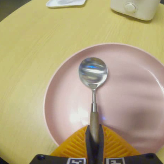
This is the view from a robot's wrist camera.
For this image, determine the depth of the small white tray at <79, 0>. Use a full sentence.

The small white tray at <79, 0> lies at roughly 0.304 m from the camera.

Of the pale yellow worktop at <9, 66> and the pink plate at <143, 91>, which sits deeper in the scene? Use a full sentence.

Between the pale yellow worktop at <9, 66> and the pink plate at <143, 91>, the one lying at greater depth is the pale yellow worktop.

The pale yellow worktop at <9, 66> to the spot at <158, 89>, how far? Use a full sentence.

The real-world distance between the pale yellow worktop at <9, 66> and the spot at <158, 89> is approximately 0.302 m.

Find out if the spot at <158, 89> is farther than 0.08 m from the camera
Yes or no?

Yes.

